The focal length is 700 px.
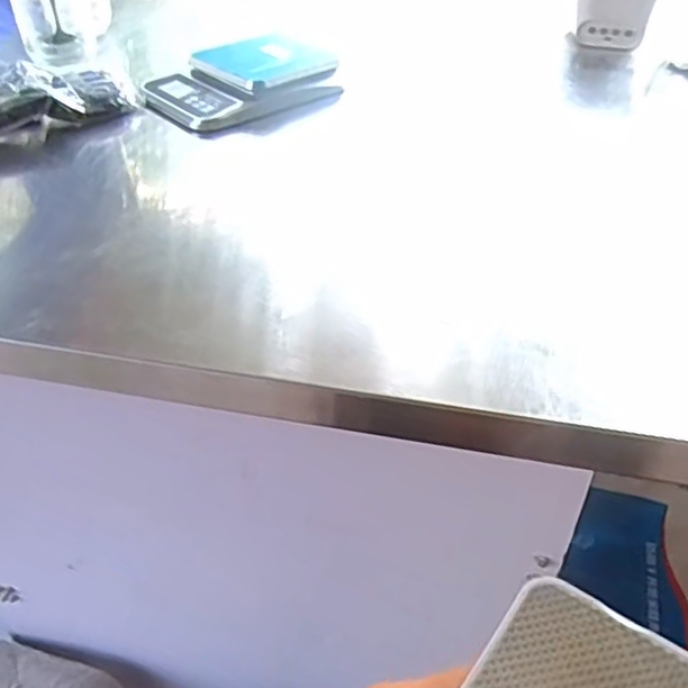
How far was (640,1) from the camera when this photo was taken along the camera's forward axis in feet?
2.623

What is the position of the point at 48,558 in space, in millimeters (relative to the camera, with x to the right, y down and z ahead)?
(-289, 210, 689)

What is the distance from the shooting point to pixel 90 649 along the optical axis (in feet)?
2.431

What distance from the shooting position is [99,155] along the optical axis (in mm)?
685

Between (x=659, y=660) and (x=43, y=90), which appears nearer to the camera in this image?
(x=659, y=660)

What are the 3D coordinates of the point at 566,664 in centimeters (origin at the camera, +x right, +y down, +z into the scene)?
(7.2, 10.4, 22.8)

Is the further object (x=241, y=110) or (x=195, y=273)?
(x=241, y=110)

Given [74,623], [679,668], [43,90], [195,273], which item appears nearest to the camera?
[679,668]

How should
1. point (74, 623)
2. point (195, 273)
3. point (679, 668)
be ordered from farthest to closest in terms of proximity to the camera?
point (74, 623) → point (195, 273) → point (679, 668)

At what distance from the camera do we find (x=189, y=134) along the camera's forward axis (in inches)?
26.73

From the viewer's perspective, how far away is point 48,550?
685mm

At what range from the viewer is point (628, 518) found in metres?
1.167

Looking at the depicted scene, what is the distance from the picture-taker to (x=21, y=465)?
628 mm

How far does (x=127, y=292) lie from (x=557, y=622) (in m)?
0.336

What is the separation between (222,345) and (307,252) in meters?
0.277

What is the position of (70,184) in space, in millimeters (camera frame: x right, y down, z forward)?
(-261, -151, 669)

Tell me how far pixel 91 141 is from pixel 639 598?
99.7 cm

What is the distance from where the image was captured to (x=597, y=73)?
0.855m

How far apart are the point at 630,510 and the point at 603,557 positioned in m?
0.097

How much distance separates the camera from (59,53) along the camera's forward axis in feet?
2.601

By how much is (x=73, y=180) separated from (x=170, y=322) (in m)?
0.321

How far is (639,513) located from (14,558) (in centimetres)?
94.8

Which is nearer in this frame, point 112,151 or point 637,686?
point 637,686
